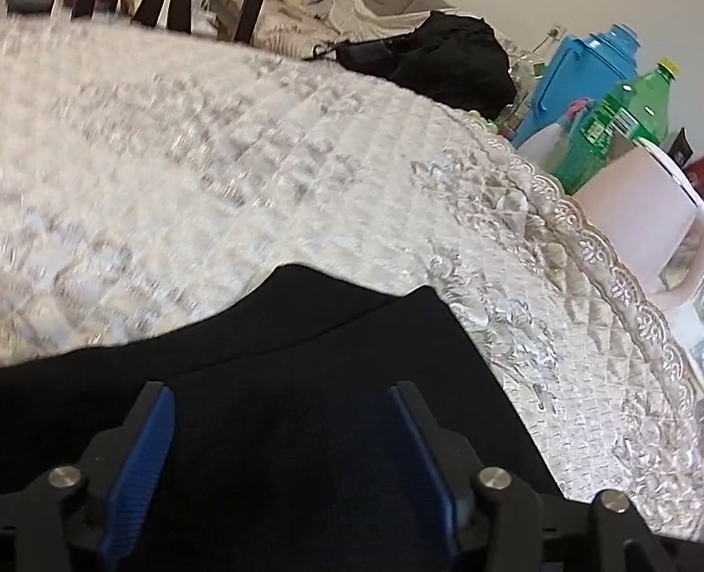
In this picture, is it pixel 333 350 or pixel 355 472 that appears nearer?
pixel 355 472

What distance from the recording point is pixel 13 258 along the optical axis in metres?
0.169

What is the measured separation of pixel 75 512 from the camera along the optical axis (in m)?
0.061

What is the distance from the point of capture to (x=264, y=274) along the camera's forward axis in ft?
0.838

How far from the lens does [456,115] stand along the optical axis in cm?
58.8

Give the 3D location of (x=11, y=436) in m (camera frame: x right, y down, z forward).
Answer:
(-0.119, 0.056, 0.115)

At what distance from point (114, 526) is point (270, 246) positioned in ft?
0.733

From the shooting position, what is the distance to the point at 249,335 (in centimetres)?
20.3

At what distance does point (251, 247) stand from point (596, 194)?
38.9 centimetres

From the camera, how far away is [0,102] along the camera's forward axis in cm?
22.8

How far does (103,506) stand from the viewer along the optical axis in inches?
2.47

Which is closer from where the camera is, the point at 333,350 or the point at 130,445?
the point at 130,445

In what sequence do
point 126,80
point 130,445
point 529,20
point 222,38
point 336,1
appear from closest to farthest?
1. point 130,445
2. point 126,80
3. point 222,38
4. point 529,20
5. point 336,1

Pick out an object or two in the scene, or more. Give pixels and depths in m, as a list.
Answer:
- blue jug [582,70]: 0.629 m
- black bag [434,53]: 1.348 m
- green bottle [619,120]: 0.466 m
- pink bin [653,220]: 0.397 m
- white quilted bed cover [69,157]: 0.233 m

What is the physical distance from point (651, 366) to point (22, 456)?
20.86 inches

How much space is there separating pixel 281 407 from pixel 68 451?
0.302 feet

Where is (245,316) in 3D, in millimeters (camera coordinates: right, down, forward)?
(-52, 15, 210)

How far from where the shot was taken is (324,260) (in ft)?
0.963
